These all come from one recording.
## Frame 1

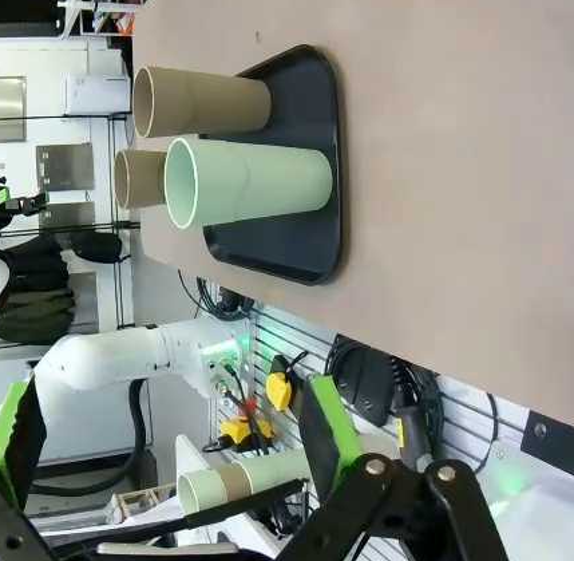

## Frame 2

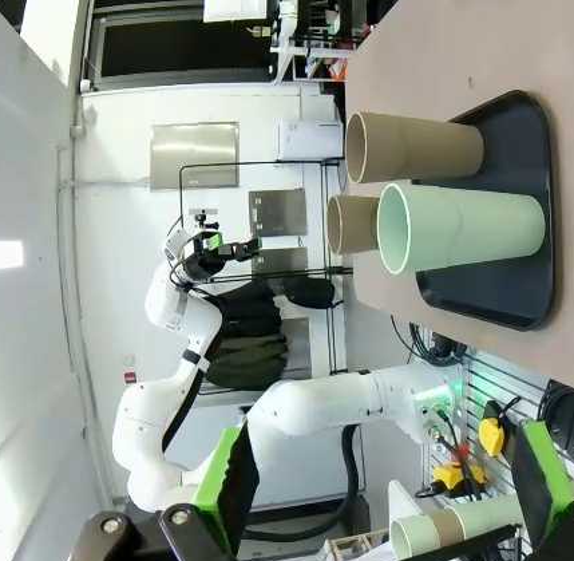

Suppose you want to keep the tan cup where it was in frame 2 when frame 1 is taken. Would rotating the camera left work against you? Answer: no
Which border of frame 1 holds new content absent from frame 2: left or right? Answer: right
